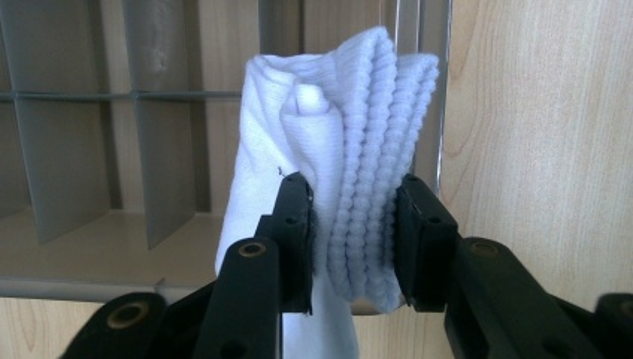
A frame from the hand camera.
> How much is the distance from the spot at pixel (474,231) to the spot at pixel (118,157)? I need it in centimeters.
about 21.9 cm
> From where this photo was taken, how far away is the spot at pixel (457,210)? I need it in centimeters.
about 18.7 cm
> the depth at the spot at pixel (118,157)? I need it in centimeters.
about 19.9 cm
